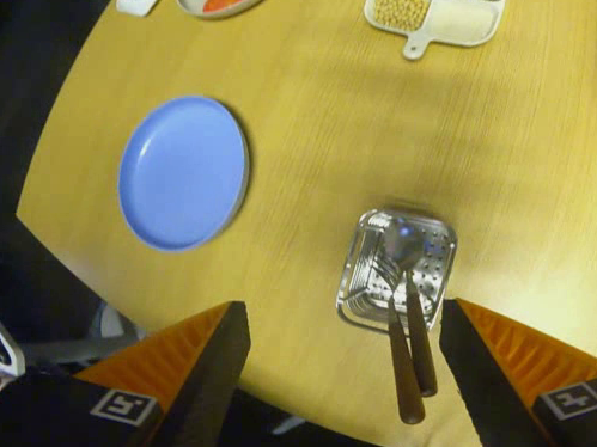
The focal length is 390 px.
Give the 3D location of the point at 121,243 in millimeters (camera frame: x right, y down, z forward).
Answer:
(-249, 40, 515)

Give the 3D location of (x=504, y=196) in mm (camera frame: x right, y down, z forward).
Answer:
(190, -23, 329)

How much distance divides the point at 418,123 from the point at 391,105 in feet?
0.120

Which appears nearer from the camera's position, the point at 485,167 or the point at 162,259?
the point at 485,167

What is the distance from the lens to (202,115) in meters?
0.461

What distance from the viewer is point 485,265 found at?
33.3 centimetres

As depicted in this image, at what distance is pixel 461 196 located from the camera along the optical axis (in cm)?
34.6

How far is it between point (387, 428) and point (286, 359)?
0.460ft

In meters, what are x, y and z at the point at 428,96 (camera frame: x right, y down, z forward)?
(0.132, -0.146, 0.362)

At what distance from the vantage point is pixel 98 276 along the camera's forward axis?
533 millimetres

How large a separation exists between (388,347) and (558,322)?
6.58 inches

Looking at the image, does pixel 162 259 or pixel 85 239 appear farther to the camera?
pixel 85 239

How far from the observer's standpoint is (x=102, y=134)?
555 mm

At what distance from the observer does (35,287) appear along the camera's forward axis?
1064 mm

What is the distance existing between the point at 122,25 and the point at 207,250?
0.505 meters

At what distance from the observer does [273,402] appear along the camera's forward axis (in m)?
0.411

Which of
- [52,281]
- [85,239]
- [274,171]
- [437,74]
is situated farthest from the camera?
[52,281]

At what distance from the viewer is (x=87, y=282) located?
0.546 m

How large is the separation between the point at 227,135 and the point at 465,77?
27.8cm

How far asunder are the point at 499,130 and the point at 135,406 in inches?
14.78

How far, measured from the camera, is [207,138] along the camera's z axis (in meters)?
0.459

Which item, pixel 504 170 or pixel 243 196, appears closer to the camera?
pixel 504 170

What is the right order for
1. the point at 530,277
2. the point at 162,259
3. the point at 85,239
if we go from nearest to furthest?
the point at 530,277
the point at 162,259
the point at 85,239
